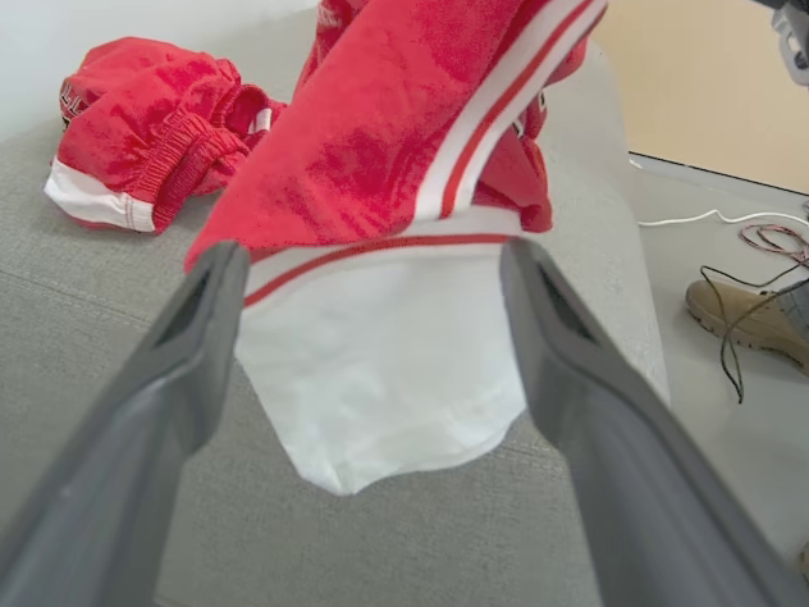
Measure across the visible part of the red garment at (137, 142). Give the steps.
Physical size ≈ 14.1 cm
Edges: (78, 221), (205, 54)
Size in pixels = √((205 - 78)² + (221 - 54)²) = 210 px
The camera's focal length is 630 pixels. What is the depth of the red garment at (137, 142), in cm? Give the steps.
Depth = focal length · physical size / size in pixels = 630 · 14.1 / 210 = 42.3 cm
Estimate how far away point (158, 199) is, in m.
0.400
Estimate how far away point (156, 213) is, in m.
0.403
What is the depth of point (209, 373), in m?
0.085
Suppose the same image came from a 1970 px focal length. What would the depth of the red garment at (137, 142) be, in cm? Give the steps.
Depth = focal length · physical size / size in pixels = 1970 · 14.1 / 210 = 132.3 cm
